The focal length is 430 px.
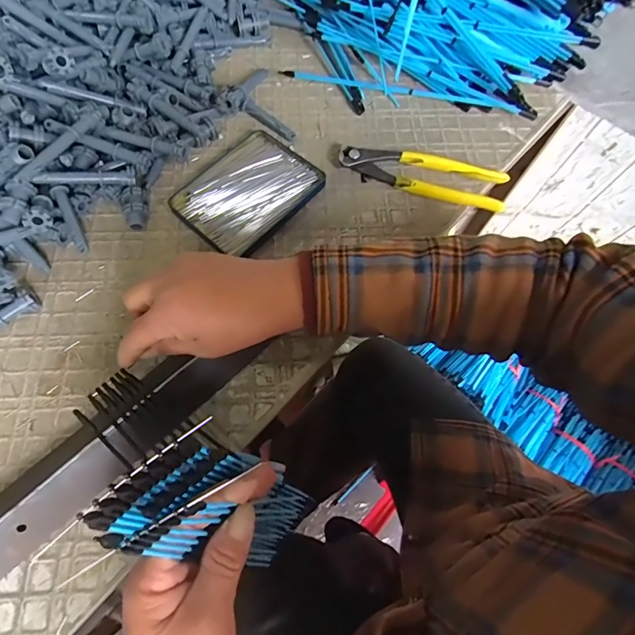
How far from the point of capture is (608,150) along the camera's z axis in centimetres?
67.7

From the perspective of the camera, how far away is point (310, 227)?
406 millimetres

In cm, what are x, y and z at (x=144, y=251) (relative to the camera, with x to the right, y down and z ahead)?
(-16.0, -6.1, 38.5)

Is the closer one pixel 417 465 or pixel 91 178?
pixel 91 178

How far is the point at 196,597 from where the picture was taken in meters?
0.226

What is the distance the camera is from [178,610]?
0.736ft

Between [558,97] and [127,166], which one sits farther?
[558,97]

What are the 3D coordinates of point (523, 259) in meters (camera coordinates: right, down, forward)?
(0.130, -0.037, 0.277)

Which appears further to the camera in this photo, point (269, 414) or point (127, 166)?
point (127, 166)

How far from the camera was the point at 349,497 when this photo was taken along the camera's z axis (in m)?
1.050

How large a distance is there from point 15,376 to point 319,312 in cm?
25.7

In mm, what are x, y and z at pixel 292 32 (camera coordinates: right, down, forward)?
(-31, -346, 499)

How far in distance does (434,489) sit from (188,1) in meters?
0.623

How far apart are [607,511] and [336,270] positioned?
20.1cm

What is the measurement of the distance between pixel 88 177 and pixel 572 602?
44.9 centimetres

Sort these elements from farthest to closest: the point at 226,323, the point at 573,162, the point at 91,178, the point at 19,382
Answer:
the point at 573,162, the point at 91,178, the point at 19,382, the point at 226,323

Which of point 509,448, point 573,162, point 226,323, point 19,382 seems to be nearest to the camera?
point 226,323

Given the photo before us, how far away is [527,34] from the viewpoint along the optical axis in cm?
42.7

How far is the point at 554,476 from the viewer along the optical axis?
1.707 feet

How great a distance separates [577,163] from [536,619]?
732 millimetres

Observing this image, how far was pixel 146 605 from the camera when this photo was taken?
0.221 metres

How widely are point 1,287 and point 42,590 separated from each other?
0.227 m

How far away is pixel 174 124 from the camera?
0.409m
